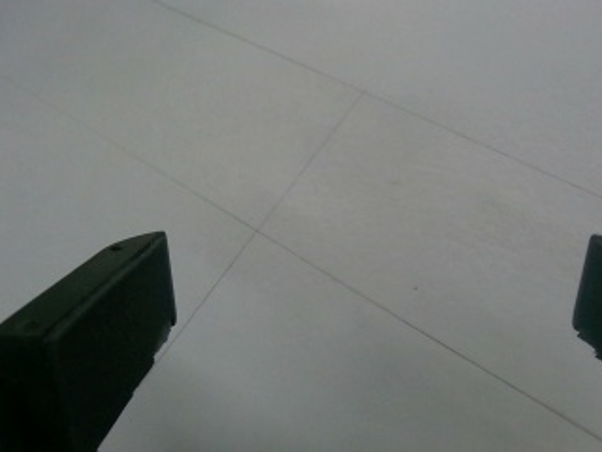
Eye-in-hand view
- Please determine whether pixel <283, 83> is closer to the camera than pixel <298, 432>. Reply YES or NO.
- NO
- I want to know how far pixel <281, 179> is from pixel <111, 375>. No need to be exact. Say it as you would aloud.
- fourteen centimetres
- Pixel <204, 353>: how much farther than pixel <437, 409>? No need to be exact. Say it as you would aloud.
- two centimetres
